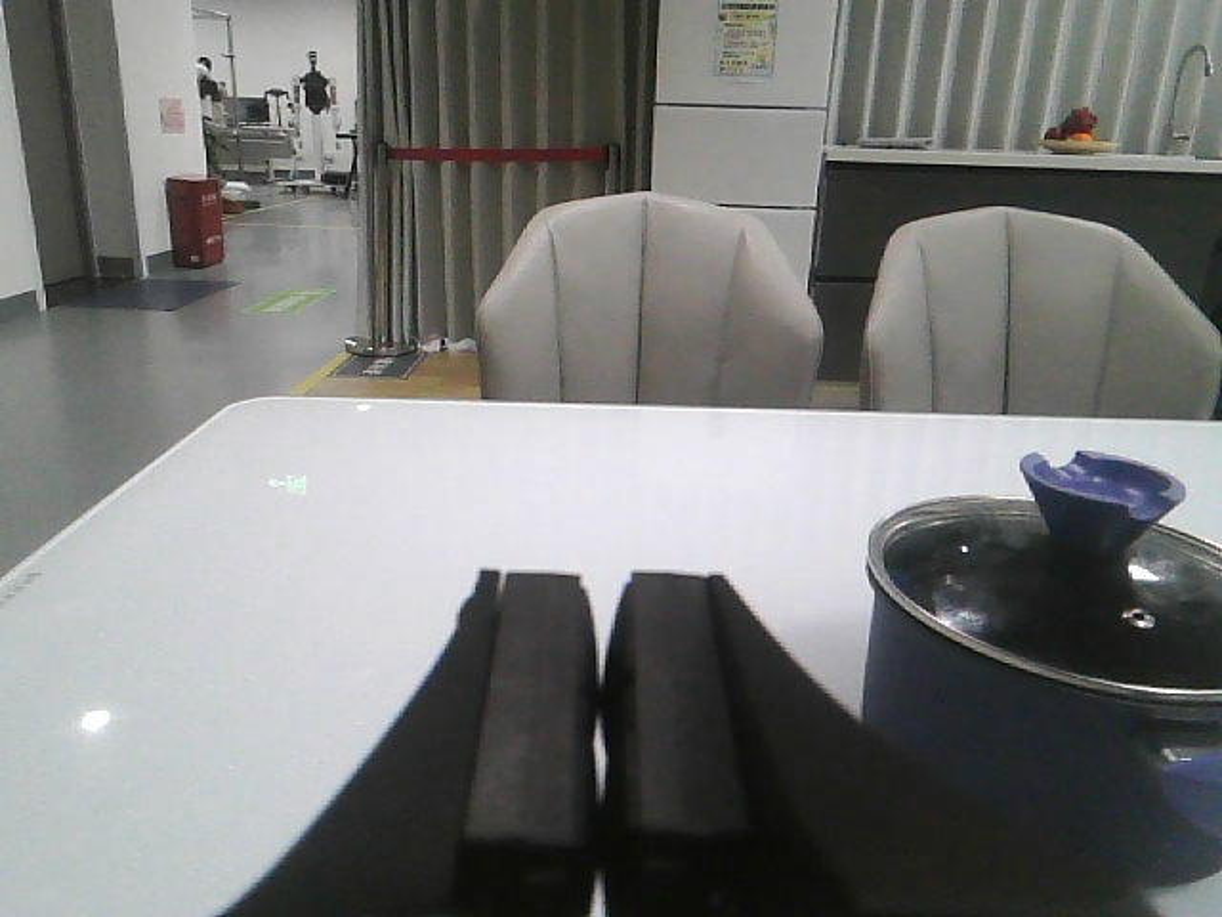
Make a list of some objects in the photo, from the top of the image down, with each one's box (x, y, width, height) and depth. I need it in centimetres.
beige upholstered chair: [477, 193, 346, 214]; 138.6 cm
beige upholstered chair: [863, 208, 359, 210]; 135.5 cm
dark blue pot: [863, 514, 359, 371]; 32.6 cm

